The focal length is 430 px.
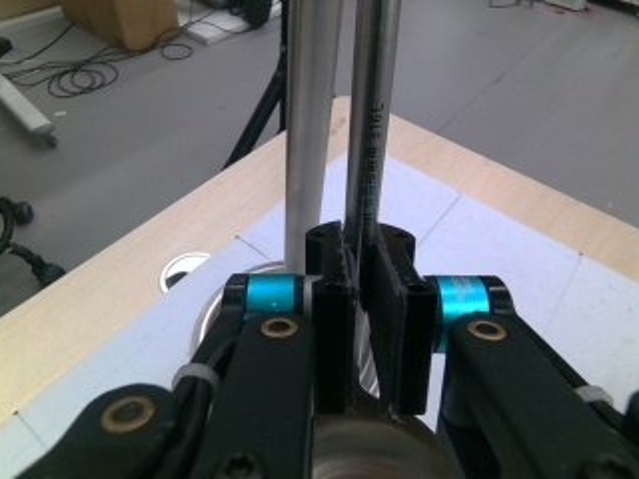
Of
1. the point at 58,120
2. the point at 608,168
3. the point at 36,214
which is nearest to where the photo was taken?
the point at 36,214

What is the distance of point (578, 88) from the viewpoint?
2.010m

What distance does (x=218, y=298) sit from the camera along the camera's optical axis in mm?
333

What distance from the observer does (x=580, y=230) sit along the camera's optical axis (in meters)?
0.454

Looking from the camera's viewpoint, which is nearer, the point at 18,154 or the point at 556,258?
the point at 556,258

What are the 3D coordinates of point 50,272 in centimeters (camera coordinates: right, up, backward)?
(-67.6, -8.3, -107.0)

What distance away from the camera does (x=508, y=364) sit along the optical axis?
0.062 meters

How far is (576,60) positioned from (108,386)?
261.9cm

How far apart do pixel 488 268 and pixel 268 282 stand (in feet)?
1.119

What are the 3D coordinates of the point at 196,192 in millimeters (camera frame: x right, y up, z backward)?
(-127, 49, -445)

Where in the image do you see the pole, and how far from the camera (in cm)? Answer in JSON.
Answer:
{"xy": [310, 120], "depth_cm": 16.8}

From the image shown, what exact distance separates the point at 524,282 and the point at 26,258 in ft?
3.580

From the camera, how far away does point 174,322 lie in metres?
0.327

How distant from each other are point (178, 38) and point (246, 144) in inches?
40.96

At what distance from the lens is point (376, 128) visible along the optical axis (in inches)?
3.64

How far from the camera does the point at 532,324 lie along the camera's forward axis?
0.352 metres

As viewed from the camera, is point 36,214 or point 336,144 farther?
point 36,214

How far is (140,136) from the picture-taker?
1.484 meters
